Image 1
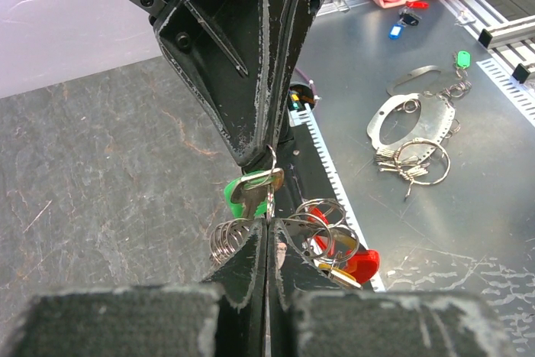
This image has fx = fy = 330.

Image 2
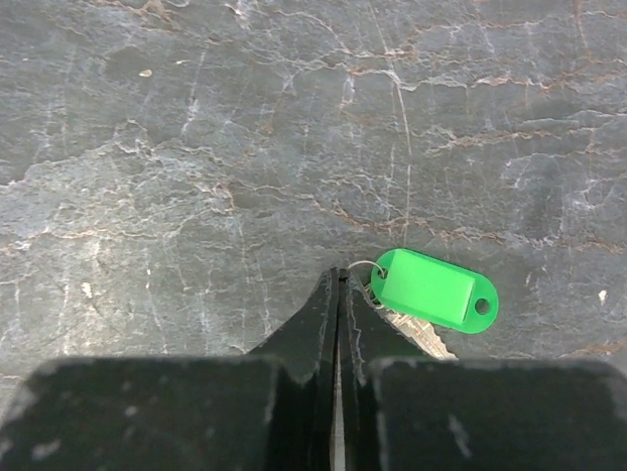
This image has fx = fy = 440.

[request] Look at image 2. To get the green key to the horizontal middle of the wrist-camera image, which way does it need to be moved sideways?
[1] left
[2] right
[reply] [1]
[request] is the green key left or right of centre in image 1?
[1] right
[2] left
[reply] [1]
